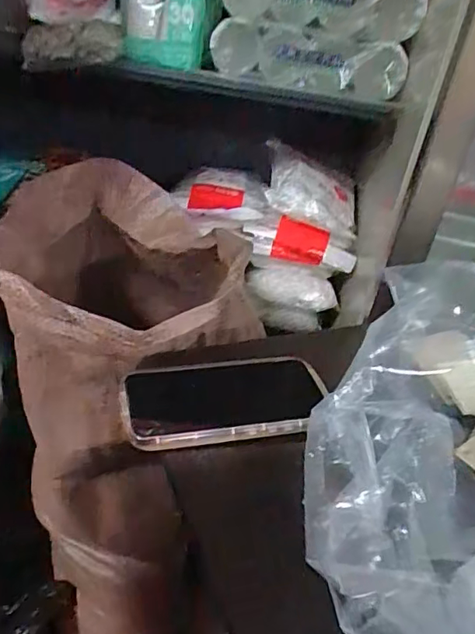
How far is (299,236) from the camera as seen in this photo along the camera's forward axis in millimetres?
911

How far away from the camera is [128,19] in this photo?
2.624ft

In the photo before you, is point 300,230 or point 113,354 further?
point 300,230

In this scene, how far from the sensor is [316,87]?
0.793 m

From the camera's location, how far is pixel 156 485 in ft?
2.117

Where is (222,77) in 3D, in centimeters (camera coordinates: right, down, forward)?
(-2.3, -35.2, 79.4)

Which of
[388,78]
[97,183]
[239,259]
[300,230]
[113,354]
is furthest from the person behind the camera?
[300,230]

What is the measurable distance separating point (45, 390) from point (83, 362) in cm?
7.8

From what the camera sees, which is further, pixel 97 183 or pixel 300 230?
pixel 300 230

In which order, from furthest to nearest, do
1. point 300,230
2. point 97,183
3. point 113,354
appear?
point 300,230, point 97,183, point 113,354

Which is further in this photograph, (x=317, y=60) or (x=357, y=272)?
(x=357, y=272)

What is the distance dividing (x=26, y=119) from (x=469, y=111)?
79.5 centimetres

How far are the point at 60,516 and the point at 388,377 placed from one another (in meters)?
0.516

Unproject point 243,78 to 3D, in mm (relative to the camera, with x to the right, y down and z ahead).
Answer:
(8, -352, 802)

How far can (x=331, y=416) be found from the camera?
36.2 cm

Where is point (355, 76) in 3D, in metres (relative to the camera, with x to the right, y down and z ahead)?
(0.173, -0.352, 0.803)

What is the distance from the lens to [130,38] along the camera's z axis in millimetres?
793

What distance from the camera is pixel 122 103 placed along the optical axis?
2.903ft

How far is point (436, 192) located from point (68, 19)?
581mm

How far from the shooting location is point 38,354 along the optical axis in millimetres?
506

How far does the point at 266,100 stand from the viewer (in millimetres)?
842

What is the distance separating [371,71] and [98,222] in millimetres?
456

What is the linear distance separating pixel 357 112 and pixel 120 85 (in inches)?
14.68
